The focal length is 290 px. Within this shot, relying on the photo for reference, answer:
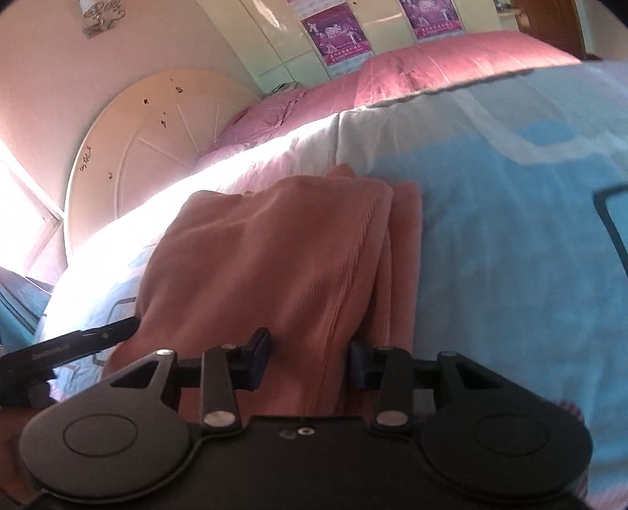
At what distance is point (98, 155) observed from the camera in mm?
935

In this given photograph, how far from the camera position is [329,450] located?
51mm

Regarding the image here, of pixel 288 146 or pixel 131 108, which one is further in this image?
pixel 131 108

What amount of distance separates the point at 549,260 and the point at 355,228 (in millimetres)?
118

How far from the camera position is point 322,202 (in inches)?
7.14

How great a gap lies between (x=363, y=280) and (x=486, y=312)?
0.231ft

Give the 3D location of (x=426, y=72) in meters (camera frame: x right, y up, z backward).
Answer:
(0.449, 0.776, -0.892)

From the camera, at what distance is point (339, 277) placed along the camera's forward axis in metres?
0.144

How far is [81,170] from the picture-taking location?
0.869 m

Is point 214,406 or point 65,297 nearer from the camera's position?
point 214,406

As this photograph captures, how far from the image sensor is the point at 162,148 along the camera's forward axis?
125.0 centimetres

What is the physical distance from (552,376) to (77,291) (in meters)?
0.811

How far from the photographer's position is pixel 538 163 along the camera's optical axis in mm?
164

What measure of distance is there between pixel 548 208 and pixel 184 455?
22.0 centimetres

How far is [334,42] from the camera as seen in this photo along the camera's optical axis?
1749 millimetres

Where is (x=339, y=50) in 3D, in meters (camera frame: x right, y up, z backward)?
(0.219, 1.707, -1.794)

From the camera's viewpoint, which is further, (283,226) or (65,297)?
(65,297)

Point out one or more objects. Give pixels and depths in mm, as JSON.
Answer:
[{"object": "round cream headboard", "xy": [149, 130], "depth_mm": 1177}, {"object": "garment", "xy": [271, 255], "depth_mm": 171}]
